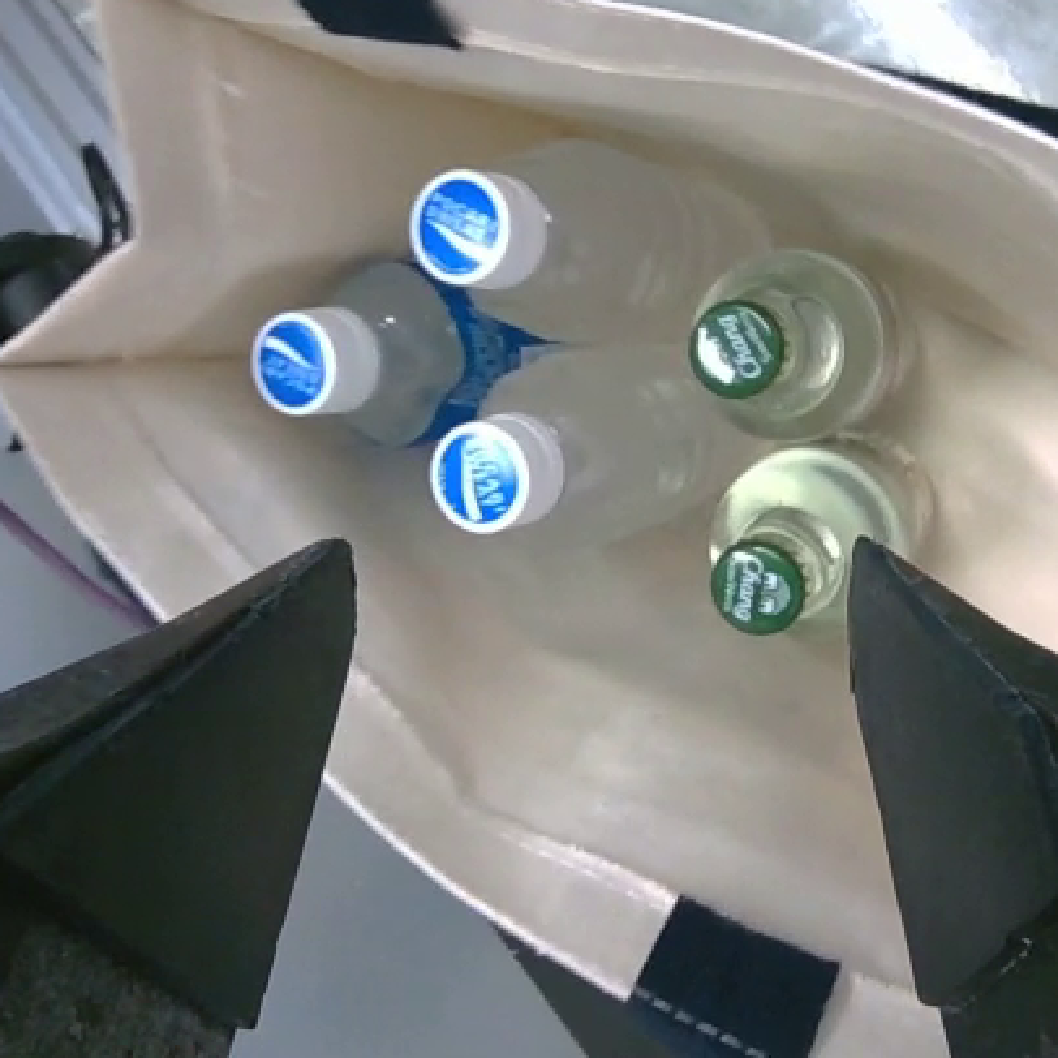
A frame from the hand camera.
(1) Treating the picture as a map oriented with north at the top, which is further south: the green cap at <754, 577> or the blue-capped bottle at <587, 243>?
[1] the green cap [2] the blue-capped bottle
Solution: 1
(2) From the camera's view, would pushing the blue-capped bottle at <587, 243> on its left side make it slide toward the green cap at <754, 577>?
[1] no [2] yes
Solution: 2
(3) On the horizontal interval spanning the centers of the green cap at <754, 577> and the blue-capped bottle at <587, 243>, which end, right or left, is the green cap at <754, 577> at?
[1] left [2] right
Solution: 2
